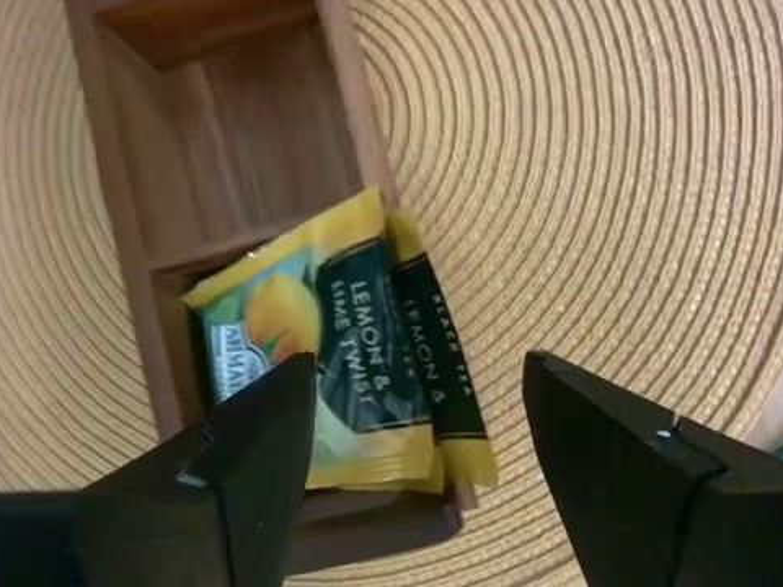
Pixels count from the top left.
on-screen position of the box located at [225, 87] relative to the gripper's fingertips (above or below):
above
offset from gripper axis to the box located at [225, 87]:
2.7 inches to the left, 2.3 inches up
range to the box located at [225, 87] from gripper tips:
5.7 inches
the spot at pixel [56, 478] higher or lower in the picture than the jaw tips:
lower
